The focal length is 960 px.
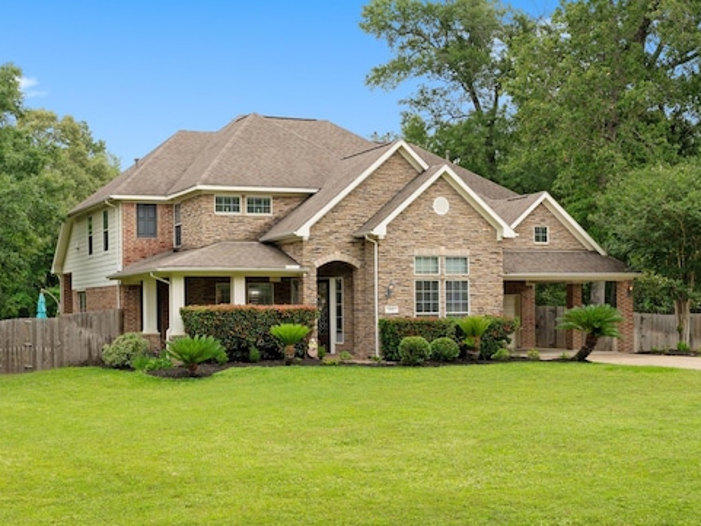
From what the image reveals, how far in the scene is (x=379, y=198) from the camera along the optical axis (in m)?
28.0

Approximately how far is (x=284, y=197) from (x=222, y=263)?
440 cm

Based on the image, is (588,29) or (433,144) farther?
(433,144)

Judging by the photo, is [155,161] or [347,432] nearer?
[347,432]

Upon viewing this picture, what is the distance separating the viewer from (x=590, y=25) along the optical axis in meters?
37.5

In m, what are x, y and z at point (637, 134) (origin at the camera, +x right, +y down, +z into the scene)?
(10.78, -4.82, 36.33)

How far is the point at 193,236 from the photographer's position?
1167 inches

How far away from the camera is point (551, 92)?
38035 mm

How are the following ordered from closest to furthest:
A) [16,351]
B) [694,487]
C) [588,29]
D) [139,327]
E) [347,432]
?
[694,487] → [347,432] → [16,351] → [139,327] → [588,29]

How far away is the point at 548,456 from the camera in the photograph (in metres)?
11.3

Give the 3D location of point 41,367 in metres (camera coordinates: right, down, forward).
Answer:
(-8.49, 2.88, 26.19)

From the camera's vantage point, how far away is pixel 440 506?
8.89 m

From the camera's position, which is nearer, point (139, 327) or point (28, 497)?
point (28, 497)

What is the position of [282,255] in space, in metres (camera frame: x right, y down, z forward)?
(-1.97, -0.21, 27.58)

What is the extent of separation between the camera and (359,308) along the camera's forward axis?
2771 centimetres

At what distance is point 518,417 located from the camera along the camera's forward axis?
14.8 metres

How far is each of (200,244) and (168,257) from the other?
4.22 ft

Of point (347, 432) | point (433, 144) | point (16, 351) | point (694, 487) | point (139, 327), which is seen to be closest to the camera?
point (694, 487)

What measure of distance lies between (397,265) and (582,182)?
45.2 feet

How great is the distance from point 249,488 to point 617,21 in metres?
31.8

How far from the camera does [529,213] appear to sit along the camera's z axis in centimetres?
3249

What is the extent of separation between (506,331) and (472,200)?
3933 millimetres

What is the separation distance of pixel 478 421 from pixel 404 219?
525 inches
